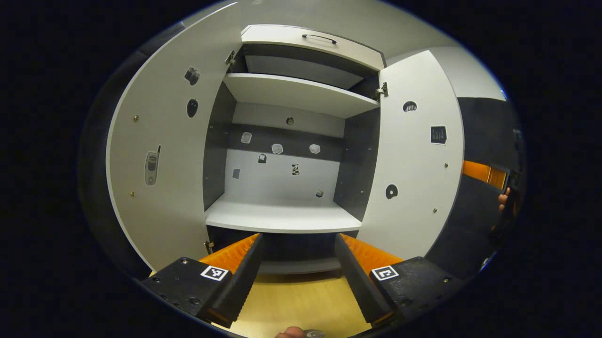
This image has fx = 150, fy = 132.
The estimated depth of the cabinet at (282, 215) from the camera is 44 centimeters.
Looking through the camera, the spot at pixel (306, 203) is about 60 centimeters away.
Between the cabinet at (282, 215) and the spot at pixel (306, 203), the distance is 18 centimeters.
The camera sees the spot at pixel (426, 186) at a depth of 22 centimeters.
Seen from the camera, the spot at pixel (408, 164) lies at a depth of 27 centimeters.
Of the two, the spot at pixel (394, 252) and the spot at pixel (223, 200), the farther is the spot at pixel (223, 200).
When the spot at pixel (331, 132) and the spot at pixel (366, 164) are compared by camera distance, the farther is the spot at pixel (331, 132).
